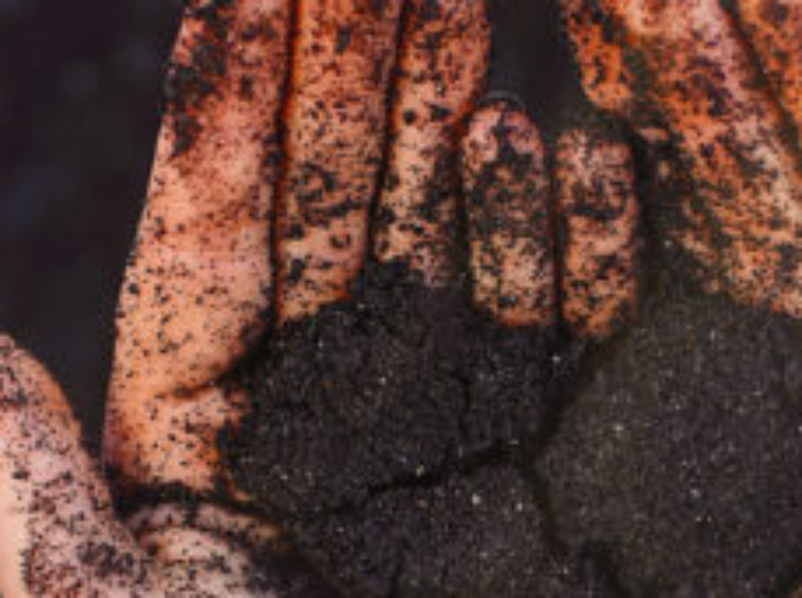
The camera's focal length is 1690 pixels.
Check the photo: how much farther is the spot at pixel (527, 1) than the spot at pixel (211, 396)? 68 millimeters
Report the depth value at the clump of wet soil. 250 millimeters
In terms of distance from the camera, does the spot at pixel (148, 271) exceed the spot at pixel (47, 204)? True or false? false
